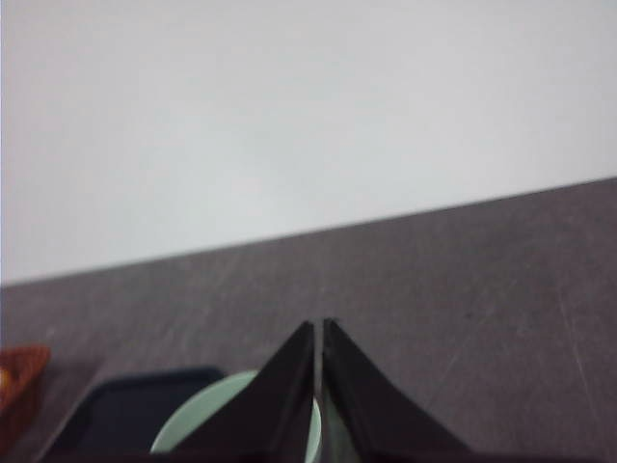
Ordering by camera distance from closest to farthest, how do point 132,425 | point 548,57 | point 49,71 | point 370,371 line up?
point 370,371 < point 132,425 < point 548,57 < point 49,71

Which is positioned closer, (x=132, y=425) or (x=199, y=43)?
(x=132, y=425)

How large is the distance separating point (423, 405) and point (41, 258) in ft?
2.55

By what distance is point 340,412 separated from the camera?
0.09 meters

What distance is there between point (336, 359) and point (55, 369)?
59.9 centimetres

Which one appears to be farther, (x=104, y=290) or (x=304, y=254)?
(x=104, y=290)

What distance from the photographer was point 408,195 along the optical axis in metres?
0.73

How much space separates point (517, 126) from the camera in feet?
2.20

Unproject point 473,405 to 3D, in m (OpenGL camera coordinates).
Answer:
(0.135, -0.150, -0.376)

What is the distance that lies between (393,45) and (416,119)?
113 mm

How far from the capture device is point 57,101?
27.84 inches

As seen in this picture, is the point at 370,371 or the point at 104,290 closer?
the point at 370,371

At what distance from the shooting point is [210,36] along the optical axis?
648 mm

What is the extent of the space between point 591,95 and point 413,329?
1.504 feet

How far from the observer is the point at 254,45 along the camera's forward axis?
649 millimetres

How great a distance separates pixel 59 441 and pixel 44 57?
561 millimetres

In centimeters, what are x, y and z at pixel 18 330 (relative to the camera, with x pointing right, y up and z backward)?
(-46.7, -15.7, -68.6)

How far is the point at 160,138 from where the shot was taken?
2.364 feet

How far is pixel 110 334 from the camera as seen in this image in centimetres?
61.7

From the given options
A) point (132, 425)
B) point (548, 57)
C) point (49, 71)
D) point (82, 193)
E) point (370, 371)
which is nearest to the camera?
point (370, 371)

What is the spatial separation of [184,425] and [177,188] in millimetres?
471

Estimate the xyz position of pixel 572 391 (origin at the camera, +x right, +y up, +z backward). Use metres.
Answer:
(0.213, -0.134, -0.366)

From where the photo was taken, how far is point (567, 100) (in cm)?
64.9
